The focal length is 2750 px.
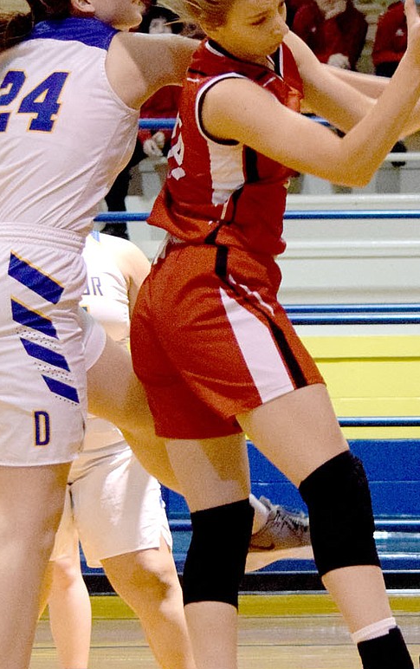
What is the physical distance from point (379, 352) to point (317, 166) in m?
9.56

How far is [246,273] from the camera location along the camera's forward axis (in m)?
5.45

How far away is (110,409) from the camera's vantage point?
5911mm

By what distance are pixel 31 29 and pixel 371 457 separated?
28.5 ft

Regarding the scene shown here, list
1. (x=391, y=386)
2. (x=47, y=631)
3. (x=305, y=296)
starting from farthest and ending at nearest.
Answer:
(x=305, y=296), (x=391, y=386), (x=47, y=631)

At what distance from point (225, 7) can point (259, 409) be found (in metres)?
0.78

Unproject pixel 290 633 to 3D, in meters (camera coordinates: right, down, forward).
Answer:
(0.32, 1.18, 10.82)

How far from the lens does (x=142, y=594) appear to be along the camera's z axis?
728 centimetres

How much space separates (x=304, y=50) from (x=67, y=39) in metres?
0.61

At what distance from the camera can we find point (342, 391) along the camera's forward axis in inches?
573

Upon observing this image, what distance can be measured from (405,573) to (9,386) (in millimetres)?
6513

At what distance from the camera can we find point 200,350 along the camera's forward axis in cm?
542

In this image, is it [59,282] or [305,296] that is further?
[305,296]

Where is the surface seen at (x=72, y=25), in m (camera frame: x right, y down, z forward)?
(-0.28, -0.63, 5.65)

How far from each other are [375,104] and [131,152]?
0.88m

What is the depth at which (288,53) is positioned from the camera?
5.79 metres

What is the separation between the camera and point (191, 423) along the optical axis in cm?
561

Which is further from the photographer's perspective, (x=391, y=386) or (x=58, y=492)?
(x=391, y=386)

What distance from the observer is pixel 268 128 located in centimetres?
515

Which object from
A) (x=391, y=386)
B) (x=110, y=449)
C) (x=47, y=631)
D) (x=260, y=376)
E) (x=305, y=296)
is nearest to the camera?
(x=260, y=376)

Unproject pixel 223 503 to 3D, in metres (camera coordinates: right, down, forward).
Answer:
(0.03, 0.35, 5.64)

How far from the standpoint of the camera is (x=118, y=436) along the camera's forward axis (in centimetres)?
794

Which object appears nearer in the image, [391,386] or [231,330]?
[231,330]
